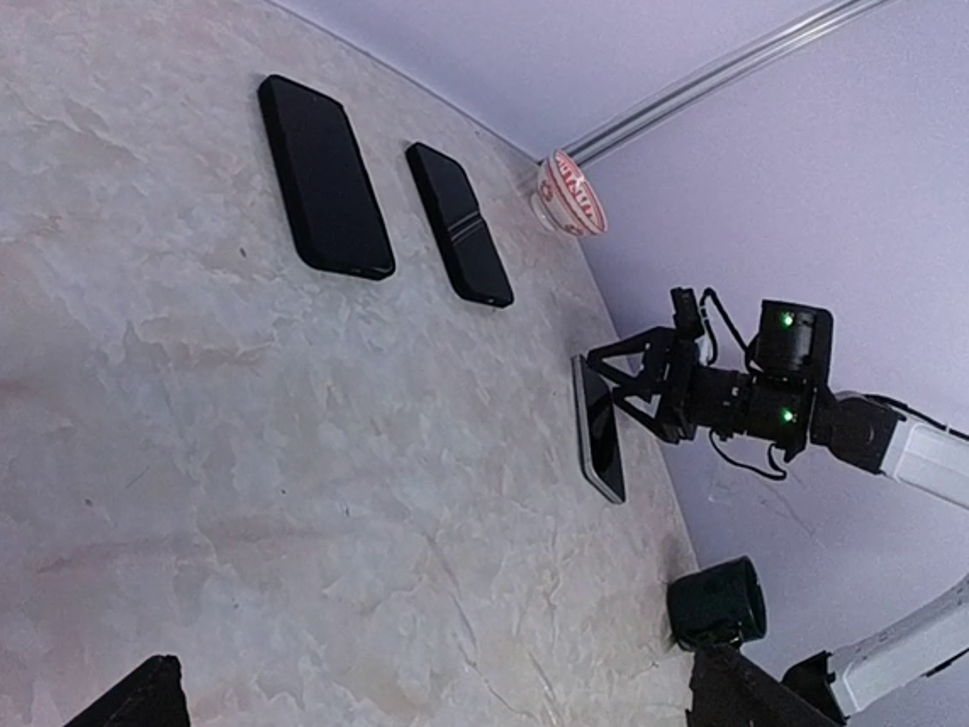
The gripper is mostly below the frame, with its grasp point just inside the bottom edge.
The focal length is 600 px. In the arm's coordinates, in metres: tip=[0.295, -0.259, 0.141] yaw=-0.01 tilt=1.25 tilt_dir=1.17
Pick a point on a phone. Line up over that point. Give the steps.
Phone: pixel (333, 211)
Where the gripper would land: (136, 705)
Gap right in the image ≈ 0.044 m
Gap up in the image ≈ 0.277 m
Image right, in the arm's axes = (cos(yaw), sin(yaw)) = (cos(-0.01), sin(-0.01)) = (1.000, -0.010)
Image up, in the arm's axes = (-sin(yaw), cos(yaw)) = (0.010, 1.000)
Move = gap right × image right + gap up × image up = 0.044 × (1.000, -0.010) + 0.277 × (0.010, 1.000) = (0.047, 0.277) m
Target = tip + move = (0.295, -0.259) + (0.047, 0.277) = (0.342, 0.018) m
Length of the move = √(0.047² + 0.277²) = 0.281 m
Lined up before the move (within 0.02 m)? 0.281 ≥ 0.02, so no
